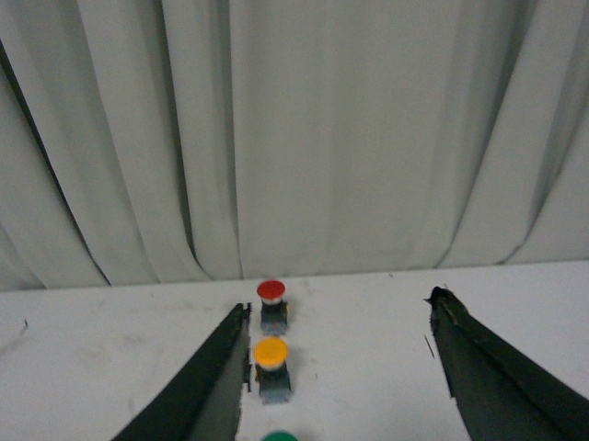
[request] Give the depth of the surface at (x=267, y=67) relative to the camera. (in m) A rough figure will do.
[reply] 0.42m
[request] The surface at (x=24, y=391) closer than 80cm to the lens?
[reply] yes
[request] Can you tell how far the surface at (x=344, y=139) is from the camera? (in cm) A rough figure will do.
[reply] 48cm
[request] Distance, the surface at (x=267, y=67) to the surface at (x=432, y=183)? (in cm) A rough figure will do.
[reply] 27cm
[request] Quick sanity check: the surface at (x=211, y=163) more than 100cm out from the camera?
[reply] no
